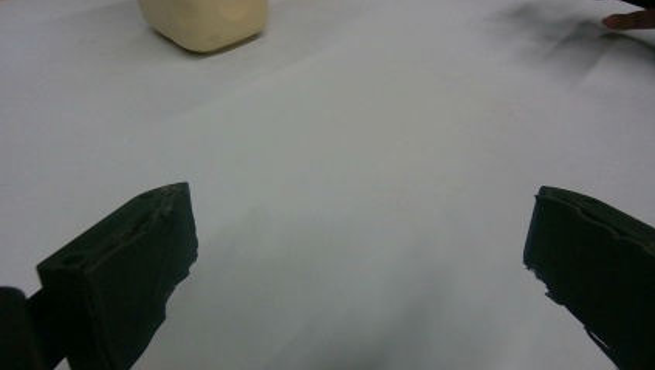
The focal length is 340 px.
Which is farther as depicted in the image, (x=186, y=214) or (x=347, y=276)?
(x=347, y=276)

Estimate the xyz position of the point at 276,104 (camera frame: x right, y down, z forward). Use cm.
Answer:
(-3.5, -5.6, 23.3)

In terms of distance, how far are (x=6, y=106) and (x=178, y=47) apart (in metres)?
0.117

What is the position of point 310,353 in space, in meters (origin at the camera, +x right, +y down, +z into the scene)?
(-0.007, 0.068, 0.134)

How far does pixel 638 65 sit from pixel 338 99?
0.308 metres

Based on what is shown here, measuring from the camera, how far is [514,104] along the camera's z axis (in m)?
0.261

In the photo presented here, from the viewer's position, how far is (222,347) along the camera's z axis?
13.2 cm

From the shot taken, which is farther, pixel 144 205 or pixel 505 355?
pixel 505 355

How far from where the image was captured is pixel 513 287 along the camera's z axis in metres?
0.161

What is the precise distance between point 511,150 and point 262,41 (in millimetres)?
214

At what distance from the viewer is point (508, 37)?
1.098ft

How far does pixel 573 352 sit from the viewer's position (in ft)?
0.473

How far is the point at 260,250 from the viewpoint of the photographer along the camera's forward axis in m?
0.161

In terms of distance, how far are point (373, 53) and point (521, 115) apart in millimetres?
128

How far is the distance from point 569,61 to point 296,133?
281 mm

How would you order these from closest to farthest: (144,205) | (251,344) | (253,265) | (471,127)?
(144,205), (251,344), (253,265), (471,127)

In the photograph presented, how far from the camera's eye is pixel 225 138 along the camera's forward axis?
0.207 metres

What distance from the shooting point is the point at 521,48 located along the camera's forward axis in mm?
322

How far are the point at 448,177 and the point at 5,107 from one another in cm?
27.5

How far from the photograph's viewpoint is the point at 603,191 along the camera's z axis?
0.686 ft

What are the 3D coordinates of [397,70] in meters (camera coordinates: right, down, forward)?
(0.057, -0.094, 0.276)

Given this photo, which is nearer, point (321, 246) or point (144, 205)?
point (144, 205)

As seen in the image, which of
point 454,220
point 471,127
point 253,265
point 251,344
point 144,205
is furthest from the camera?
point 471,127
